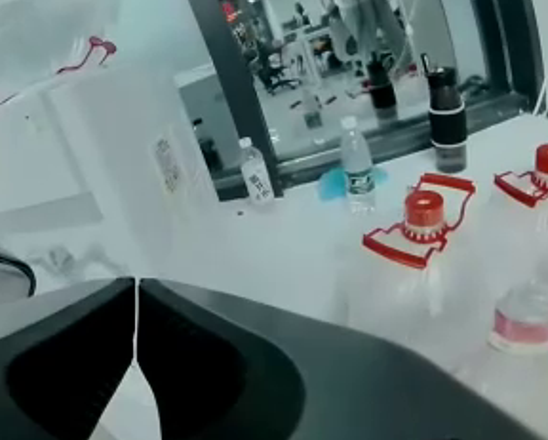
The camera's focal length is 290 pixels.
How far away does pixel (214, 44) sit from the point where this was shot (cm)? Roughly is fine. 66 centimeters.
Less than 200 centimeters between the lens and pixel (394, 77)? Yes.
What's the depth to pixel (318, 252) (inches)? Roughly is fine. 27 inches.
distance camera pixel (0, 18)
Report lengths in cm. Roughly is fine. 16 centimeters.
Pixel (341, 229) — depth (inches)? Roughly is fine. 28 inches.
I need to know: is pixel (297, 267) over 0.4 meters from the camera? Yes.
